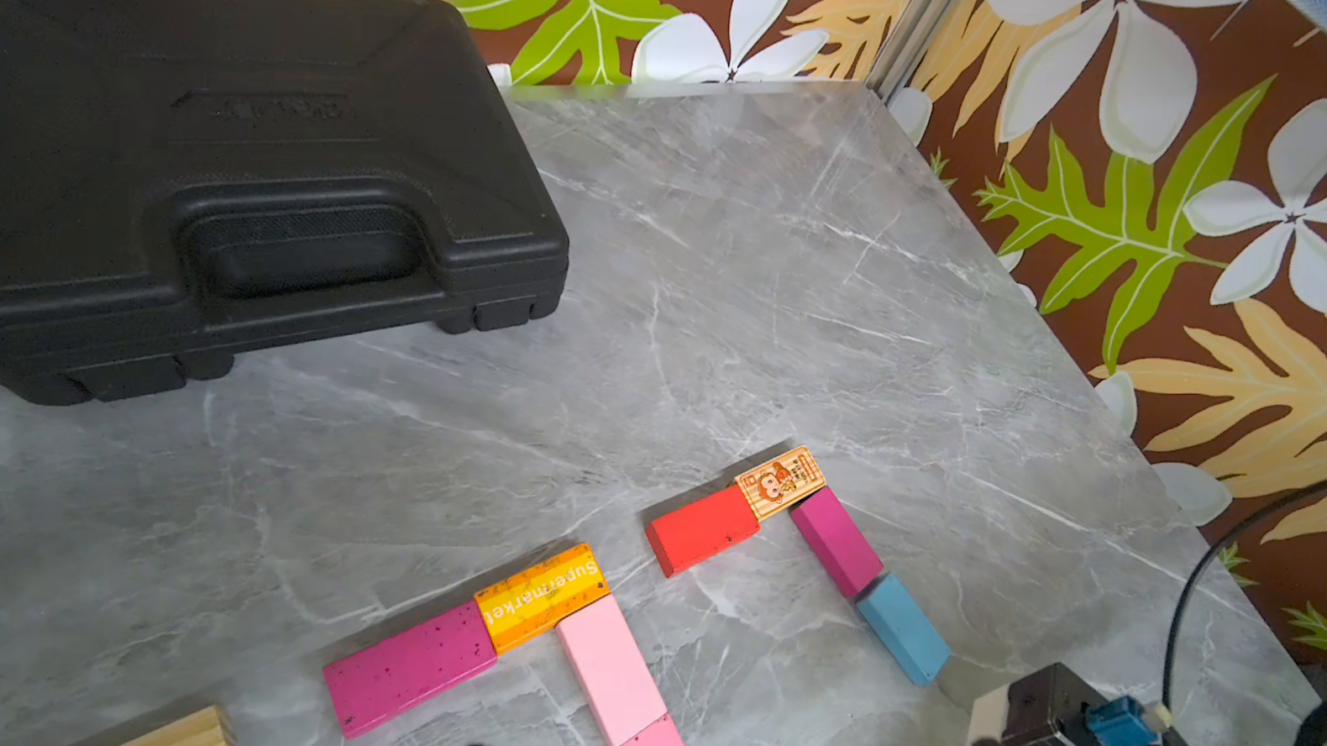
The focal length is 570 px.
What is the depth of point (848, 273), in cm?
48.7
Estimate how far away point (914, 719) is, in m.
0.335
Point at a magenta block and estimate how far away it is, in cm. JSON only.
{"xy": [443, 650], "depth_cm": 24.5}
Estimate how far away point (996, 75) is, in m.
0.602
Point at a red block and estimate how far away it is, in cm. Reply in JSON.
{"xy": [690, 535], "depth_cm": 31.3}
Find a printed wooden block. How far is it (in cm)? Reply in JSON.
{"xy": [556, 587], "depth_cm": 27.4}
